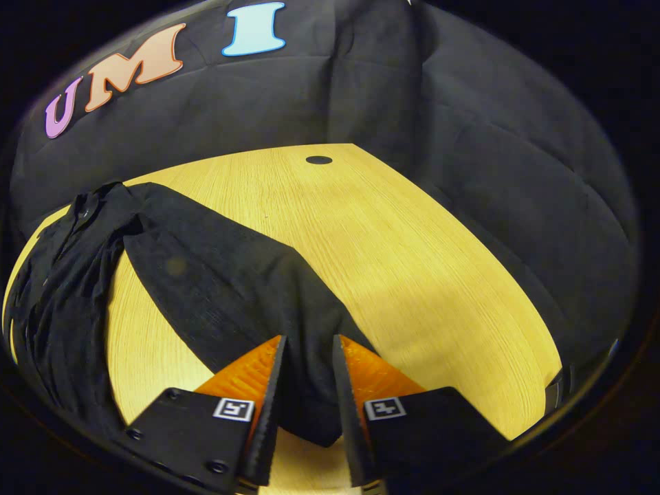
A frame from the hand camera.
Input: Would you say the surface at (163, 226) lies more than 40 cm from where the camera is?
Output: no
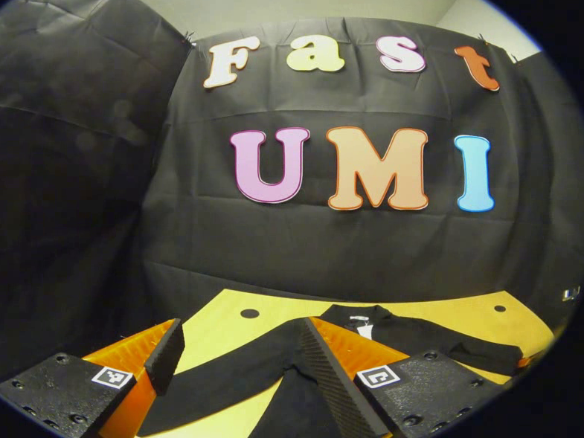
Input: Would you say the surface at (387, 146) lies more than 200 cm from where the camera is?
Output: no
